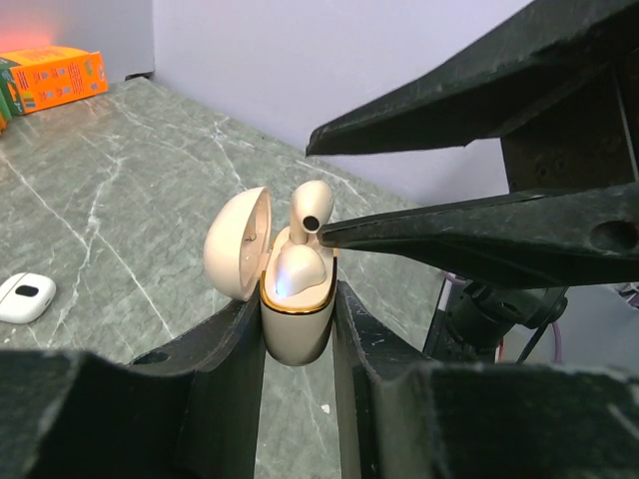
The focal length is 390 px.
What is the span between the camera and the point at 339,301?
12.0 cm

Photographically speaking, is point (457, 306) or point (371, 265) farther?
point (371, 265)

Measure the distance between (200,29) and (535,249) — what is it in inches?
32.19

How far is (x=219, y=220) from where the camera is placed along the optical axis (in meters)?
0.115

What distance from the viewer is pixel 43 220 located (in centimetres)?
47.0

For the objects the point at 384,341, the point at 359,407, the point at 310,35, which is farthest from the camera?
the point at 310,35

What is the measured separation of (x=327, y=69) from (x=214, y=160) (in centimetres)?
25.5

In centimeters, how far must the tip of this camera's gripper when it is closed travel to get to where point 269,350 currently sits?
3.3

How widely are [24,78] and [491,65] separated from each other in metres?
0.722

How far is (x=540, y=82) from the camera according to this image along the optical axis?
0.105 meters

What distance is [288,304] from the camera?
109 mm

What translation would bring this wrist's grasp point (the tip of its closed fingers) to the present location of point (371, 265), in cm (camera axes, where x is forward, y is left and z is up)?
(40.2, -8.1, -1.6)

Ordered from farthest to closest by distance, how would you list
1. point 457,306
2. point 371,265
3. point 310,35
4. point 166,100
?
point 166,100
point 310,35
point 371,265
point 457,306

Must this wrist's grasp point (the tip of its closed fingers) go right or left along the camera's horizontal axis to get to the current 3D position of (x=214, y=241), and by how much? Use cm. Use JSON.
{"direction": "left", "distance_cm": 2.3}

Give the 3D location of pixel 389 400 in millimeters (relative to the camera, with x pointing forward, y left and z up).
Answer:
(44, -8, -18)

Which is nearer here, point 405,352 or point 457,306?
point 405,352

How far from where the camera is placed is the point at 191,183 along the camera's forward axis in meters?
0.589

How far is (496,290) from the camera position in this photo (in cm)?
39.5

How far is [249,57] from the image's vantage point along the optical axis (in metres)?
0.733

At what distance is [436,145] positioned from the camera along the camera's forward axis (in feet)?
0.462

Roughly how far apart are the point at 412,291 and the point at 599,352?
0.271m

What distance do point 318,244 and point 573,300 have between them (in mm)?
622

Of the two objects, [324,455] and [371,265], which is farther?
[371,265]

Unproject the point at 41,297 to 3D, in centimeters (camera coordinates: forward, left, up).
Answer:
(37.5, 26.8, -5.4)

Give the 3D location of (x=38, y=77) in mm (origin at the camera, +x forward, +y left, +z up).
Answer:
(605, 438, 258)

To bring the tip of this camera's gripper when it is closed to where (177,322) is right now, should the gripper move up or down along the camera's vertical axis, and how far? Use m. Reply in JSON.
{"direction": "down", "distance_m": 0.068}

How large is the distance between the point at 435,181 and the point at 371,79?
21.2cm
